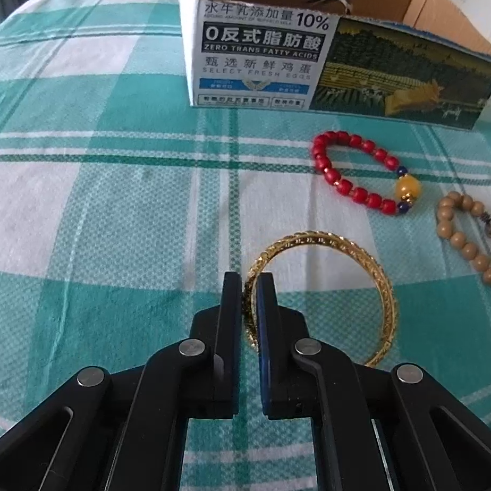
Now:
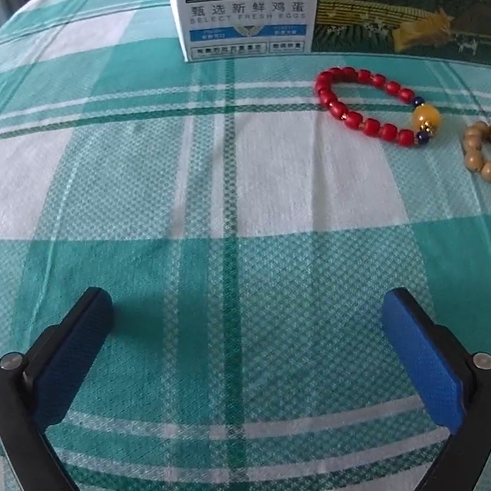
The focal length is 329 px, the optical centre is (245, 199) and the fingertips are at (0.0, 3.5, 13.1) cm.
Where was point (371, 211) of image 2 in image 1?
[354, 274]
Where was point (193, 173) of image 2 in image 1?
[201, 228]
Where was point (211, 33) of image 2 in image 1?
[220, 83]
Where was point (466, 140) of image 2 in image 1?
[440, 210]
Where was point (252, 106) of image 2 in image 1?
[254, 163]
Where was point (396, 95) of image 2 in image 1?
[382, 162]
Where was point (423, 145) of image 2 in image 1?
[402, 214]
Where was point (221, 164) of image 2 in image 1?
[227, 222]
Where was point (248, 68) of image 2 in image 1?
[250, 122]
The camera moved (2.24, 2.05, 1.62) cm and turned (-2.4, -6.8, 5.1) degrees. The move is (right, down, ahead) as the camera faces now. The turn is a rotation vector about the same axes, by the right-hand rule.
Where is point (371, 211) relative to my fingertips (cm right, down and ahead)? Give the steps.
In image 1: (354, 274)
Lens distortion: too large to triangulate
Depth by eye ~ 13.4 cm
Right of the camera ~ 5.4 cm
Down from the camera ~ 0.5 cm
Offset = (right, down, depth) - fingertips = (5.4, 0.5, 13.4) - (0.0, 3.5, 13.1) = (5.4, -3.0, 0.3) cm
Between the fingers? no
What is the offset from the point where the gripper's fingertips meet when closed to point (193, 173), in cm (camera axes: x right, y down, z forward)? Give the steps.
In image 1: (201, 228)
Lens distortion: small
Without the rotation = (201, 228) rotated by (2.4, 6.8, -5.1) degrees = (242, 216)
Parallax in x = 242 - 193 = 49 px
Pixels from centre = 242 - 245 = -3 px
Depth = (focal length * move right - pixels from centre * move ahead) / parallax = (329 * 2.24 - (-3) * 1.62) / 49 = (736.96 - (-4.86)) / 49 = 741.82 / 49 = 15.1 cm
Right of the camera = (x - centre x) * depth / focal length = (193 - 245) * 15.1 / 329 = -2.4 cm
Down from the camera = (y - centre y) * depth / focal length = (173 - 199) * 15.1 / 329 = -1.2 cm
Offset = (right, down, depth) - fingertips = (-2.4, -1.2, 15.1) - (0.0, 3.5, 13.1) = (-2.4, -4.7, 2.0) cm
Between the fingers? no
